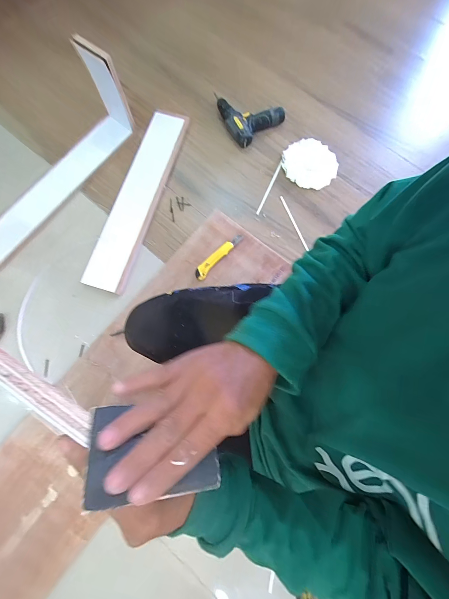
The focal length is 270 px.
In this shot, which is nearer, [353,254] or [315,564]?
[315,564]

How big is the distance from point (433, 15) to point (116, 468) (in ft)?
6.916

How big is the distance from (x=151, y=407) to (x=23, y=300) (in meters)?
0.747

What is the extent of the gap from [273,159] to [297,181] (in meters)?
0.109

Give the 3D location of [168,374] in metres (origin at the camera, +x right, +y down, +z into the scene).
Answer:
(-0.050, 0.066, 0.235)

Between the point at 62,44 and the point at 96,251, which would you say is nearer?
the point at 96,251

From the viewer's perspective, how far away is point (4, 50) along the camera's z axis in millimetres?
944

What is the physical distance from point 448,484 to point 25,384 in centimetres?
31.8

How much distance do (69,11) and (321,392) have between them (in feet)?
4.942

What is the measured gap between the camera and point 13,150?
88.2 cm

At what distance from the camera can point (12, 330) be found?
0.752 meters

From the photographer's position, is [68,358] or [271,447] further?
[68,358]

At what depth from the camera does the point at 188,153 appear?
34.54 inches

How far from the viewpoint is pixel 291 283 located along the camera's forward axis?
31.0cm

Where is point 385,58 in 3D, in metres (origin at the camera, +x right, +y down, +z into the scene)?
(0.590, -0.884, 0.976)

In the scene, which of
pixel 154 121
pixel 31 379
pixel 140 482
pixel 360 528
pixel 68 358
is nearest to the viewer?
pixel 140 482

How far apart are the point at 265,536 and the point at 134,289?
683 mm

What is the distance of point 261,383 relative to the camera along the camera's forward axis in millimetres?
255

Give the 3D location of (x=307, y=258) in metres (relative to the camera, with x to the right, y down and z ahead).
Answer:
(0.103, -0.051, 0.329)

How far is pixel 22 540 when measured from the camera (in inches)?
25.42

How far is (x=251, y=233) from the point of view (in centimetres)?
82.3

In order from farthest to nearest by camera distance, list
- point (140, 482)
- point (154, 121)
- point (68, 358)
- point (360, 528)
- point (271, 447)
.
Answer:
point (154, 121)
point (68, 358)
point (271, 447)
point (360, 528)
point (140, 482)

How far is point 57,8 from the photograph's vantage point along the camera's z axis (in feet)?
3.226
